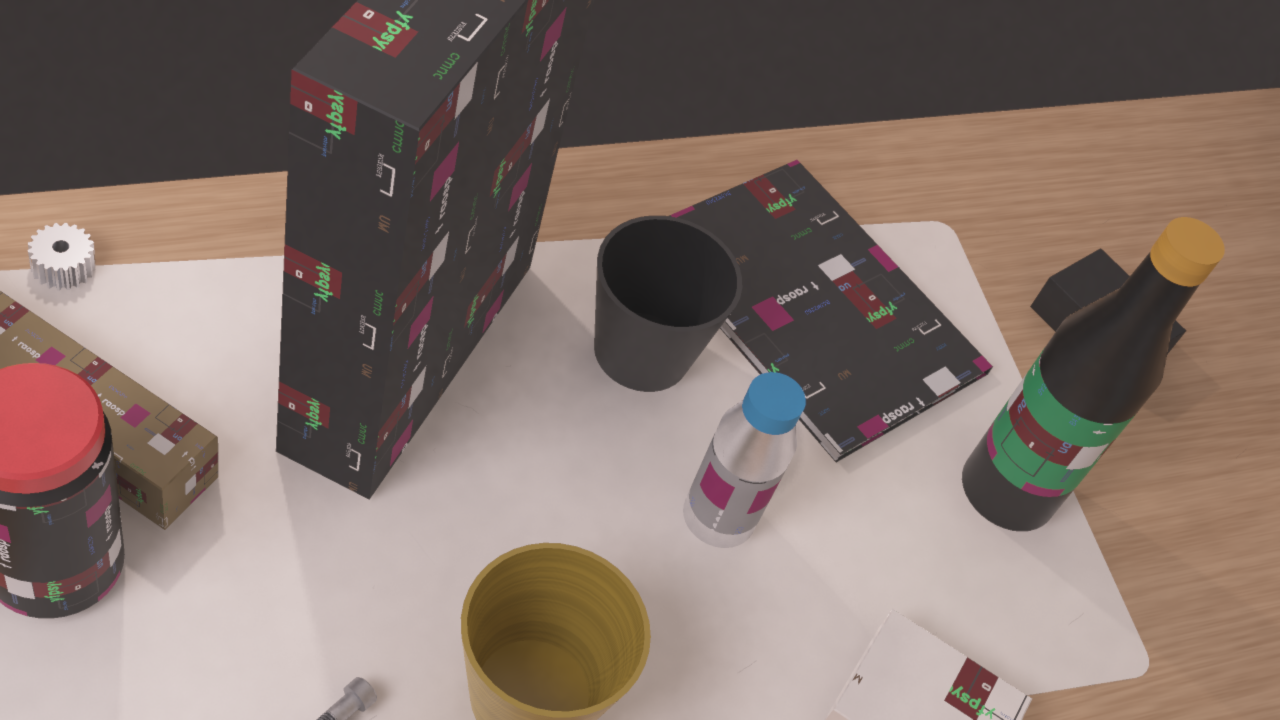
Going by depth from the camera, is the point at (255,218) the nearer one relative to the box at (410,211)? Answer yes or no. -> No
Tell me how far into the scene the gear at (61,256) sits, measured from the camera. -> 871 mm
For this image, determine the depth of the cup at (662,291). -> 939 mm
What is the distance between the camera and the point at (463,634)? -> 720 mm
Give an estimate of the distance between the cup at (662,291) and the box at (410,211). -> 304 mm
